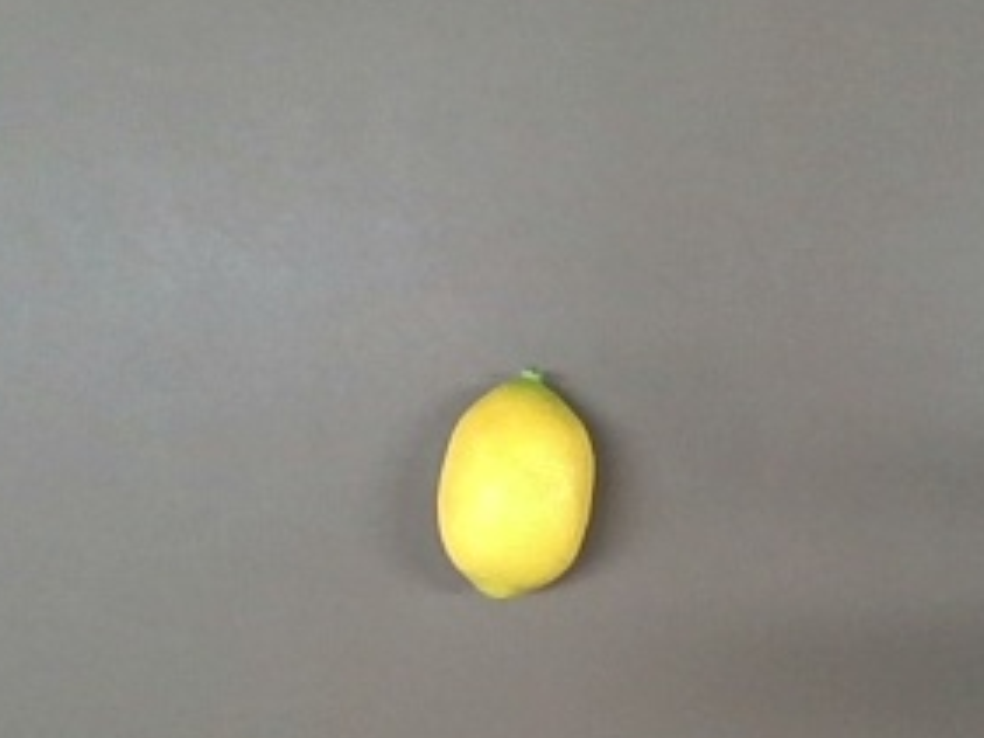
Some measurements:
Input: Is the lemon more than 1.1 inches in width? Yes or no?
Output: yes
